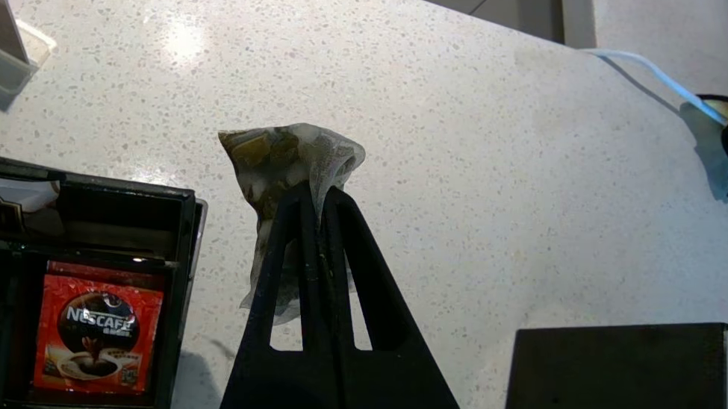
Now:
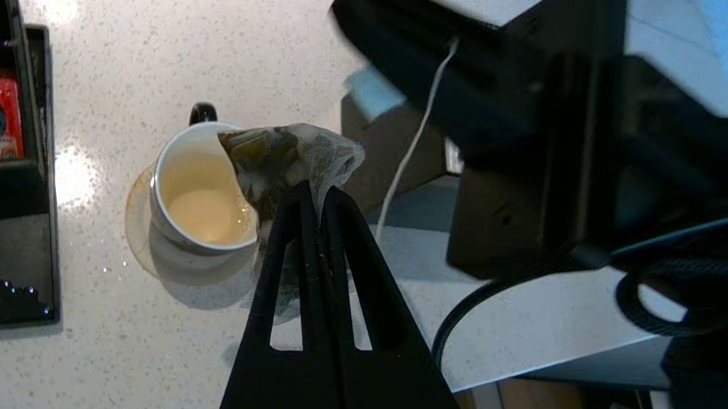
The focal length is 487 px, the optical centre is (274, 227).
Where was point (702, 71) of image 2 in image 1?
out of view
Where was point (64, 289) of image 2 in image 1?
out of view
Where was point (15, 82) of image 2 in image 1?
[161, 298]
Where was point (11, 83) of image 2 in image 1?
[157, 299]
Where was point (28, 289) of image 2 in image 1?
out of view
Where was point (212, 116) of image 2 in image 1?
hidden
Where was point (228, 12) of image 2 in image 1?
[407, 201]
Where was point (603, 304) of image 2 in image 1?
out of view
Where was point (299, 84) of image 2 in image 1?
[471, 302]
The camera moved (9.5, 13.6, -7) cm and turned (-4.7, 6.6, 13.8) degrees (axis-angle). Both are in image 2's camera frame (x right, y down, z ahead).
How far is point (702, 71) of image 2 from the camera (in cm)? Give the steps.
In image 1: out of view, so can't triangulate
Depth ~ 72.3 cm
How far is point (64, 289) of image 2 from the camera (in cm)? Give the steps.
In image 1: out of view, so can't triangulate
Depth ~ 37.2 cm
